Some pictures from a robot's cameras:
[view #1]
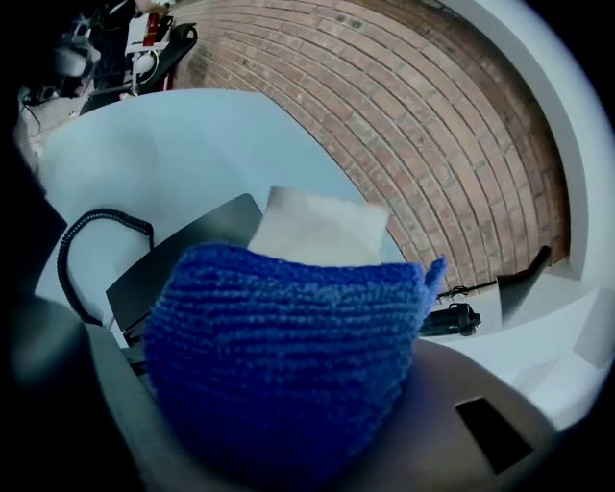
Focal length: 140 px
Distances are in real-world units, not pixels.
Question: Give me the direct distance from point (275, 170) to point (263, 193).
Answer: 84 mm

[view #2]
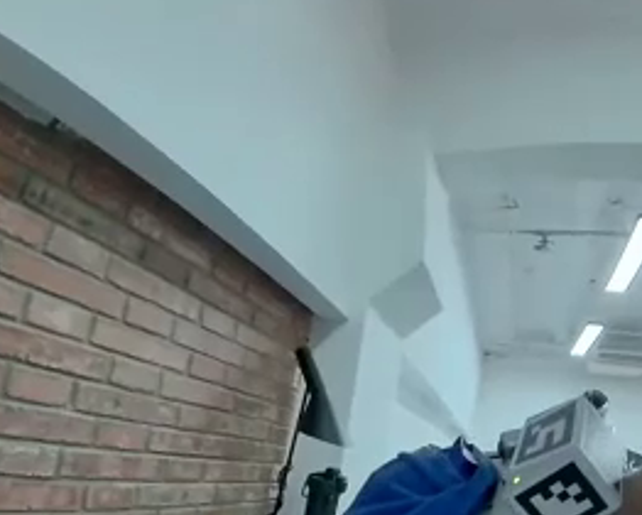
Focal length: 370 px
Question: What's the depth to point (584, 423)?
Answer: 219 mm

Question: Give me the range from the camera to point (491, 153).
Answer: 1545 mm

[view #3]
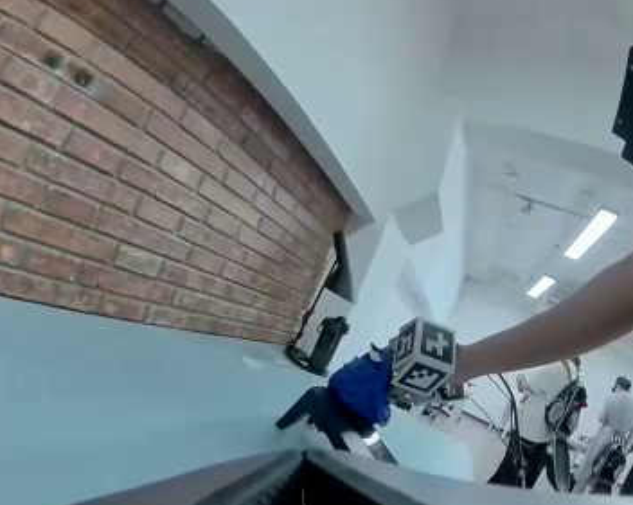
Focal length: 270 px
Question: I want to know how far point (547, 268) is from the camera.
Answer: 4569 mm

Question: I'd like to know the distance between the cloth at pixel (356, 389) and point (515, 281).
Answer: 6700 mm

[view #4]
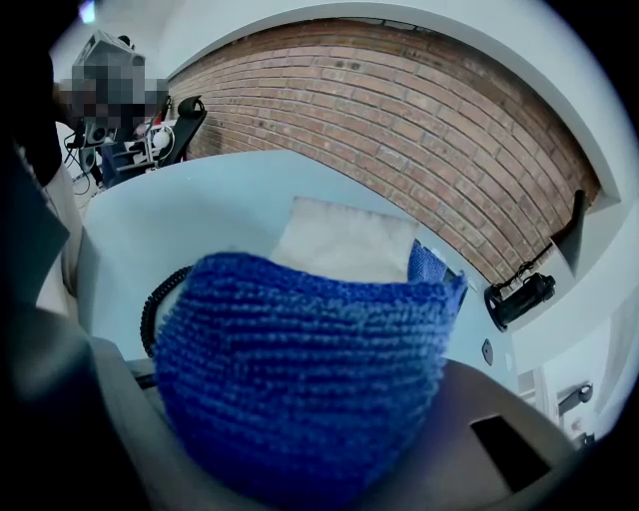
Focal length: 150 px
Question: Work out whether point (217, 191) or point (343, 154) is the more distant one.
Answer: Point (343, 154)

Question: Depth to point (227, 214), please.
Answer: 240 mm

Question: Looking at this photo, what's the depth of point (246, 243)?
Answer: 212 mm

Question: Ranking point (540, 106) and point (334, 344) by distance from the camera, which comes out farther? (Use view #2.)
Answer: Point (540, 106)

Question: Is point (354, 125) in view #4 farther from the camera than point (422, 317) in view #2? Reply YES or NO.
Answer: NO

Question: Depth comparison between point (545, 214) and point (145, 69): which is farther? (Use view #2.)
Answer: Point (545, 214)

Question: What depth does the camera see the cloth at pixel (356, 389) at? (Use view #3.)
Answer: 399 mm

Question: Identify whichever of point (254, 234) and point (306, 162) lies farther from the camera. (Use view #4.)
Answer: Point (306, 162)

